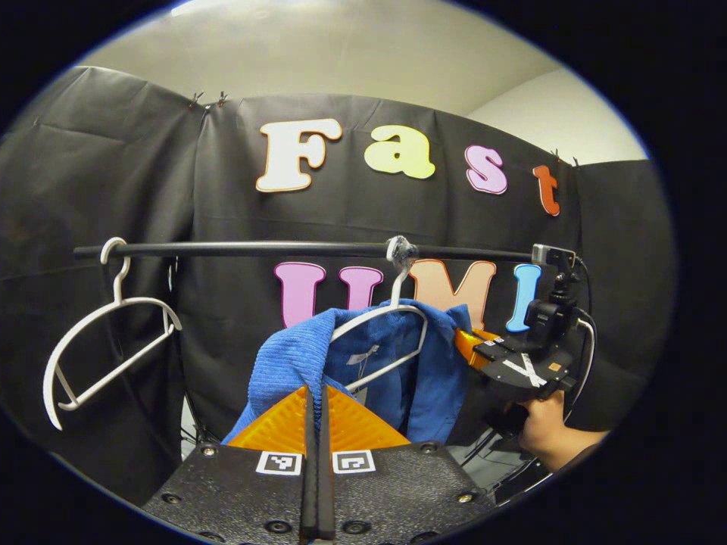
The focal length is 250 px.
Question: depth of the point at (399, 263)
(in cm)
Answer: Approx. 26.7 centimetres

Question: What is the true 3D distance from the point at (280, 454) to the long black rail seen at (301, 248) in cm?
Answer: Approx. 20.4 centimetres

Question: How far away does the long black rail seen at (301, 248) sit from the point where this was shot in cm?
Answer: Approx. 23.2 centimetres

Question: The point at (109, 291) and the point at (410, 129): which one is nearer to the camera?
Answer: The point at (109, 291)

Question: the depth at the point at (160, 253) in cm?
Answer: Approx. 18.4 centimetres

